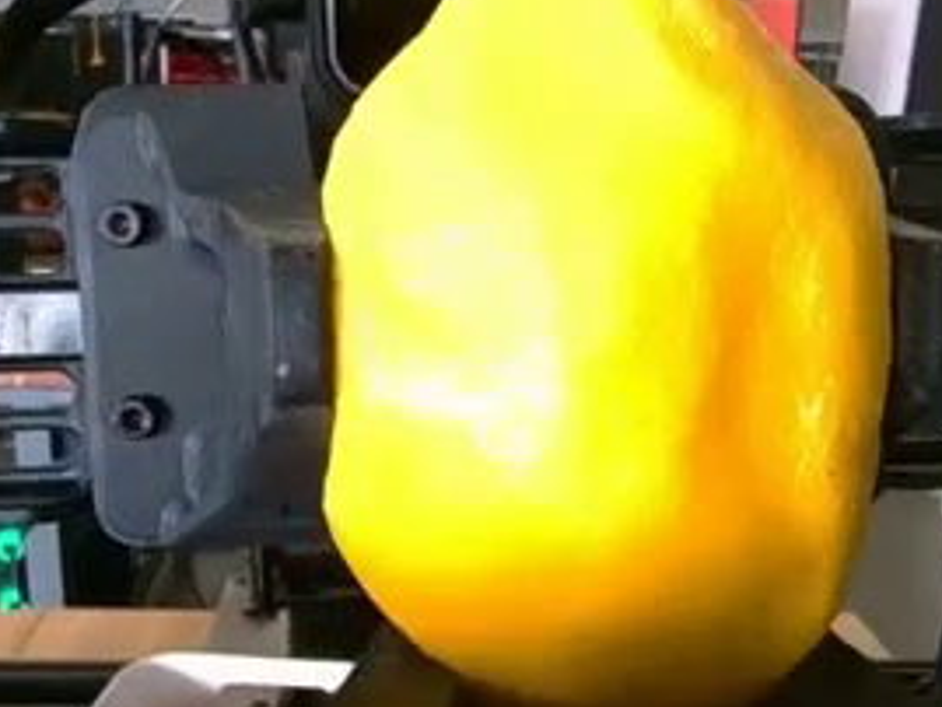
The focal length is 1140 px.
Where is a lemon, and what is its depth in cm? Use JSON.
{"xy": [607, 194], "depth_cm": 8.1}
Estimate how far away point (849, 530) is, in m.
0.09
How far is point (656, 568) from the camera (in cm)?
8.3
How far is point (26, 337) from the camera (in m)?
0.15
